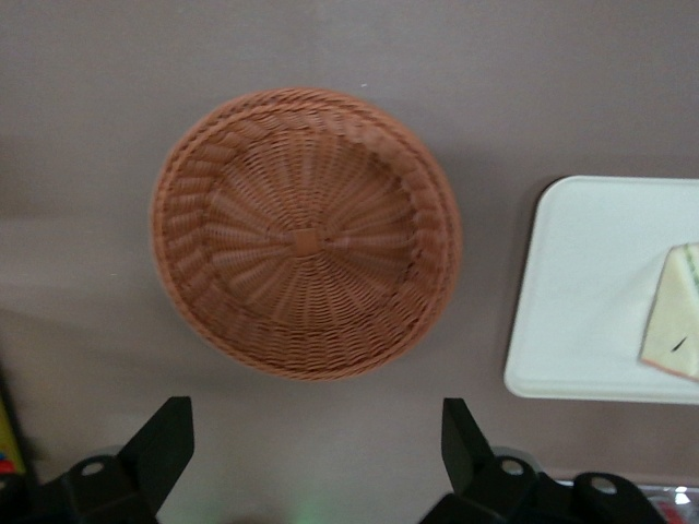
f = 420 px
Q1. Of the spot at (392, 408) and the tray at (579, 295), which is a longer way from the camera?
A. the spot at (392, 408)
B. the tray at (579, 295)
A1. A

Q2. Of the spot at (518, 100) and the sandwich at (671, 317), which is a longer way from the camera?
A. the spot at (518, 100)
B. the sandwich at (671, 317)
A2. B

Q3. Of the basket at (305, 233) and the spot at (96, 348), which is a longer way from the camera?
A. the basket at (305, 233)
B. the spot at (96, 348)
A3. B

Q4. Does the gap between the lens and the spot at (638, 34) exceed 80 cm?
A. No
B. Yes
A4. A

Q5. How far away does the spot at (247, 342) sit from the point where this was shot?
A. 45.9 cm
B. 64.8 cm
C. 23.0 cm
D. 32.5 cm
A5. A

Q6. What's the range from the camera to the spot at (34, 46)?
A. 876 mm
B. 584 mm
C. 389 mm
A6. C

